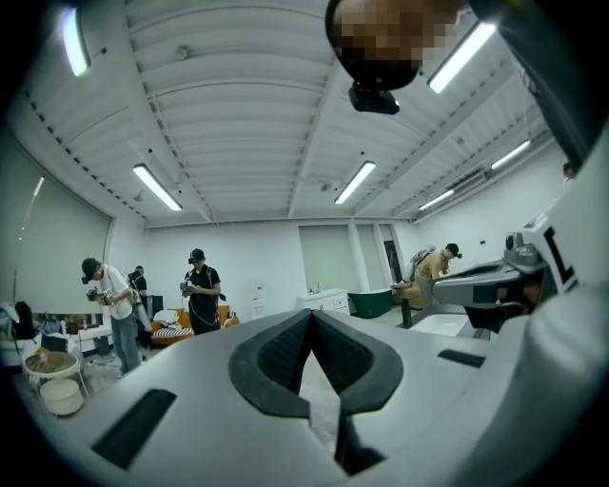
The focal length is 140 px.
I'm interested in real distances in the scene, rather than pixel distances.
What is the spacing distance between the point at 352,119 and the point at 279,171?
1.31m

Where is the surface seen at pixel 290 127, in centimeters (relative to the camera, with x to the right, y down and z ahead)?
(-21.1, -135.5, 144.7)

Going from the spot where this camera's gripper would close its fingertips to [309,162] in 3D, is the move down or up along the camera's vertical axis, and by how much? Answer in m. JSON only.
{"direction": "up", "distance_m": 1.138}

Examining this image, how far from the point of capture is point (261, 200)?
9.438 ft

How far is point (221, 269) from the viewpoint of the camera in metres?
2.80

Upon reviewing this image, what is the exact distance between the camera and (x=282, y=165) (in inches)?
80.65

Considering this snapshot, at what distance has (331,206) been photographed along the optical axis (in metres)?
3.63

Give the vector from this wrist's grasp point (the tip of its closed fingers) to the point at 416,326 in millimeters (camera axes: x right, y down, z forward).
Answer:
(630, 453, 550)

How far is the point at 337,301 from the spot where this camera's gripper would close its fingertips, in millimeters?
3044

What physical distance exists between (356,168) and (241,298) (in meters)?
3.38

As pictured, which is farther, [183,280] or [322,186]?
[183,280]

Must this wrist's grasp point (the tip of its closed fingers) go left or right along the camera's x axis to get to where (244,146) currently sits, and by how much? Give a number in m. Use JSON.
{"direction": "left", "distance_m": 0.834}

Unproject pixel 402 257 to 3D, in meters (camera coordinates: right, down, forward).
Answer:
(3.066, 0.516, 4.176)

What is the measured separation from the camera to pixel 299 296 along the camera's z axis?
3.07m

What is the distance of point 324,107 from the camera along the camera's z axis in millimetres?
1099

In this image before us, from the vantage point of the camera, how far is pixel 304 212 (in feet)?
11.53

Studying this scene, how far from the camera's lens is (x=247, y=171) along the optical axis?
6.657ft

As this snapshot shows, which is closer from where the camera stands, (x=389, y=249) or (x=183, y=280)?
(x=183, y=280)

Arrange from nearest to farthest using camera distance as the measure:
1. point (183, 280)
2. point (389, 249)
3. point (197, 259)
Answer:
point (197, 259) < point (183, 280) < point (389, 249)

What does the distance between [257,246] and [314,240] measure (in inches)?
56.16

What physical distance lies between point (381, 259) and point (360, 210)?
1.68 metres

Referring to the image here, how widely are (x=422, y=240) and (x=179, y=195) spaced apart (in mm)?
7081

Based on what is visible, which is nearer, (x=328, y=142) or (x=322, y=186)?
(x=328, y=142)

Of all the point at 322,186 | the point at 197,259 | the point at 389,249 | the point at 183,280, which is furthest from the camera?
the point at 389,249

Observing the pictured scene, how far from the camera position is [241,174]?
205.1 centimetres

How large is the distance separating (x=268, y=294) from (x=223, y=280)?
103.2 centimetres

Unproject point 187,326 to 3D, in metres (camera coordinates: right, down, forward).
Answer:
(-2.359, 1.676, 2.081)
